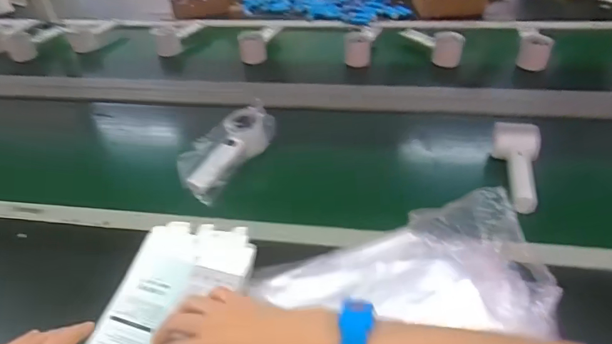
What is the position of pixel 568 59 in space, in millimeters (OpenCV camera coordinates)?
(851, -364, 1408)

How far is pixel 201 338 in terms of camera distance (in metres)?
0.389

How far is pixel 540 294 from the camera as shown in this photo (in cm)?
43.6

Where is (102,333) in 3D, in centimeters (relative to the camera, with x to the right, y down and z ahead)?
(-20.3, 16.2, 43.5)

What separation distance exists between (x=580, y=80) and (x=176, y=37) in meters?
1.246

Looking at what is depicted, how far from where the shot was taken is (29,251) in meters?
0.762

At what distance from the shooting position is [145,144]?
944mm

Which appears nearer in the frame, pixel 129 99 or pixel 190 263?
pixel 190 263

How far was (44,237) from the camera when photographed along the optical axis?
77.6 centimetres

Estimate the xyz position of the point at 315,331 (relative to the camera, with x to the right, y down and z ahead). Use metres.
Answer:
(0.007, 0.131, 0.356)

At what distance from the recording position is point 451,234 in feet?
1.745

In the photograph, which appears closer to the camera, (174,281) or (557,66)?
(174,281)

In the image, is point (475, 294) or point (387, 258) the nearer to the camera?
point (475, 294)

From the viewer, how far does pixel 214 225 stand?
53.5 cm

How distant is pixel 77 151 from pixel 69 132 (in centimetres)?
4.1

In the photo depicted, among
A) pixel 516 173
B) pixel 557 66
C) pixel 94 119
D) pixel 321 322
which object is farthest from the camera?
pixel 557 66

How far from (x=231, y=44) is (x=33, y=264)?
0.640 metres

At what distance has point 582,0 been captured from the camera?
1112mm

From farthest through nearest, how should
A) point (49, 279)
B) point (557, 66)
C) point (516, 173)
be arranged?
1. point (557, 66)
2. point (49, 279)
3. point (516, 173)

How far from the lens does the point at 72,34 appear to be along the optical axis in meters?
1.057

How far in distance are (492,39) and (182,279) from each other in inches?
42.39

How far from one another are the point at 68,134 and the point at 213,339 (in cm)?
67.4

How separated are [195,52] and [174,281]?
28.64 inches
